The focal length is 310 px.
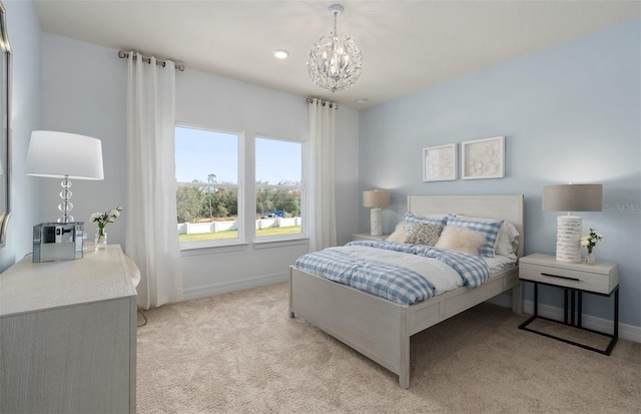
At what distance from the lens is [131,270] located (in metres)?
2.43

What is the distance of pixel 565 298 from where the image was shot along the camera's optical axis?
9.27ft

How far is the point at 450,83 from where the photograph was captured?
12.8 ft

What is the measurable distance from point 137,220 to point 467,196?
3.65 m

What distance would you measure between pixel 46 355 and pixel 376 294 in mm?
1737

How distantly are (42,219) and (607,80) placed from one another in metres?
5.16

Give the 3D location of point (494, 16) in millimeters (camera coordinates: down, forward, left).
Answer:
(-1548, 2525, -1414)

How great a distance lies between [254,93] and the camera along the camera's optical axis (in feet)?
13.4

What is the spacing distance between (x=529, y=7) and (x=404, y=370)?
9.28ft

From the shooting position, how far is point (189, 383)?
6.53 ft

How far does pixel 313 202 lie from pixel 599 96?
329 cm

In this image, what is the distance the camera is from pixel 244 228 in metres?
4.08

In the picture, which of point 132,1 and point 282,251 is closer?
point 132,1

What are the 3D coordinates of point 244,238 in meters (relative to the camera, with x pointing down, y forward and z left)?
(0.41, 4.09, 1.00)

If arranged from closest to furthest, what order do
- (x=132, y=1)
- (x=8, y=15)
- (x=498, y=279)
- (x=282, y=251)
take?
(x=8, y=15)
(x=132, y=1)
(x=498, y=279)
(x=282, y=251)

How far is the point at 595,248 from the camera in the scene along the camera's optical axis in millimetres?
2814

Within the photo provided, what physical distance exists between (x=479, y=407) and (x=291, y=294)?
173 cm

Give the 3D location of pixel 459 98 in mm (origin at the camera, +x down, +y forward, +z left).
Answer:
(-1329, 3814, -1705)

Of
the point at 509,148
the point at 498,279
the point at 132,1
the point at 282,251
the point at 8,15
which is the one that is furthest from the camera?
the point at 282,251

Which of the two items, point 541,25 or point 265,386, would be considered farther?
point 541,25

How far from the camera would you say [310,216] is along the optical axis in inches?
181

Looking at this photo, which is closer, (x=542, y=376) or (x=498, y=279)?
(x=542, y=376)

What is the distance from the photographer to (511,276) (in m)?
3.04
